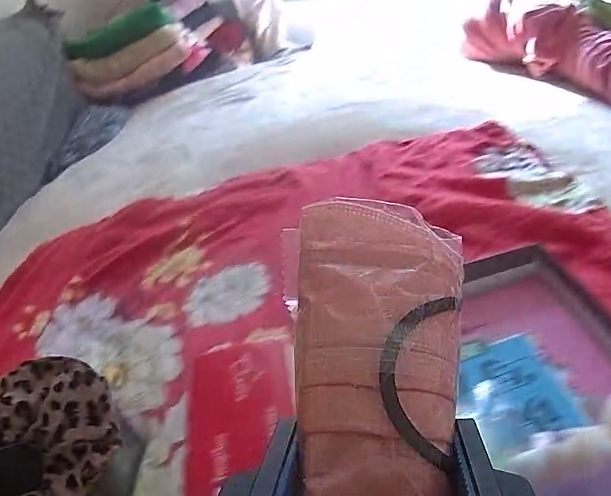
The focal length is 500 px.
1. Determine whether the dark-framed pink tray at (x=561, y=316) is positioned farther from the camera than the spot at pixel (x=220, y=118).
nope
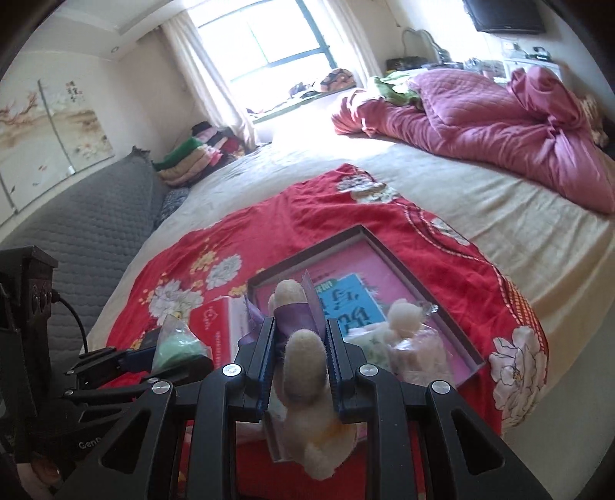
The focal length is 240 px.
2. Determine whether the cream plush toy at (x=306, y=358) is positioned farther from the camera than the spot at pixel (x=361, y=180).
nope
